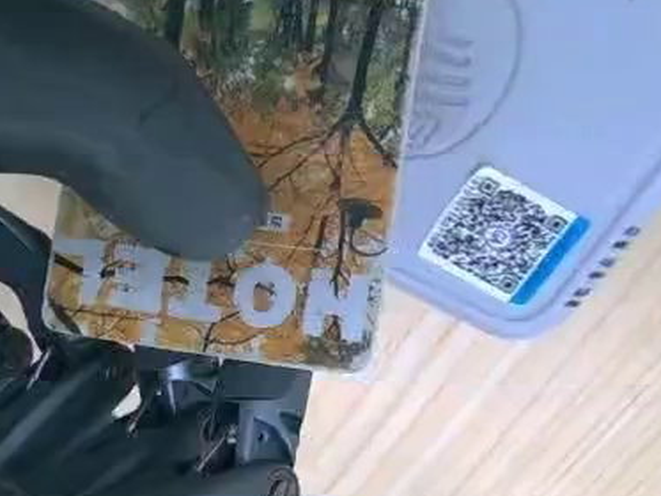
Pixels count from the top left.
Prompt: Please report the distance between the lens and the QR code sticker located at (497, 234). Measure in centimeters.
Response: 15.2 centimeters

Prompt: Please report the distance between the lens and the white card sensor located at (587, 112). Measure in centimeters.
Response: 13.5 centimeters

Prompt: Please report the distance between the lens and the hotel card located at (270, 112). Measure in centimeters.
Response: 12.6 centimeters

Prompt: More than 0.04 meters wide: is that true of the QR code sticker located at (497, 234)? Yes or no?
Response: no

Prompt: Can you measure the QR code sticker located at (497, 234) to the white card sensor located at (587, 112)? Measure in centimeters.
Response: 2.8 centimeters

